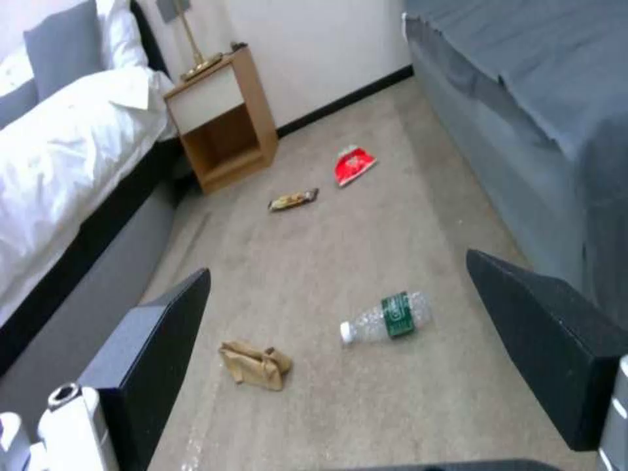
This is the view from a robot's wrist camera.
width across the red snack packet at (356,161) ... 14 centimetres
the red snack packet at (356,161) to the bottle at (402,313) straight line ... 68 centimetres
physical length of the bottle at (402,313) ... 19 centimetres
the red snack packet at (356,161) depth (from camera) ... 122 centimetres
